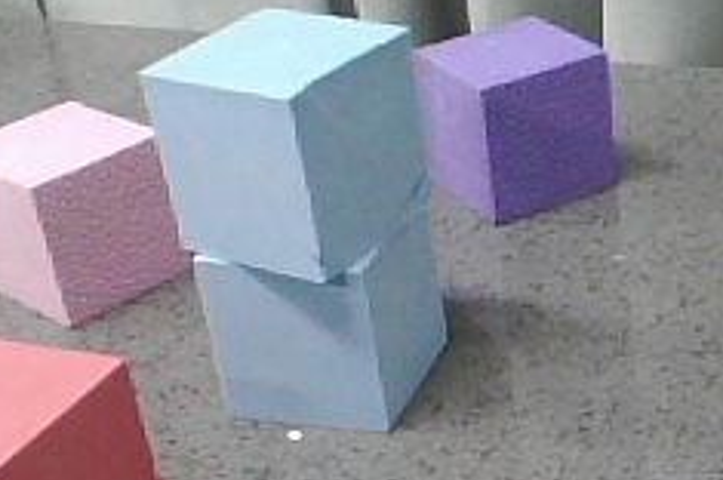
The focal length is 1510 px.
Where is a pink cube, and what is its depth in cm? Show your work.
Position in the image: (63, 198)
Edges: (37, 114), (103, 313)
Span in pixels = √((103 − 37)² + (313 − 114)²) = 210 px
Real span ≈ 8.5 cm
Depth = focal length × real span / span in pixels = 1510 × 8.5 / 210 = 61.1 cm
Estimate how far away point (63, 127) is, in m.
0.595
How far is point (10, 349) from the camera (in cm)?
45.0
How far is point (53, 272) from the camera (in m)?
0.570
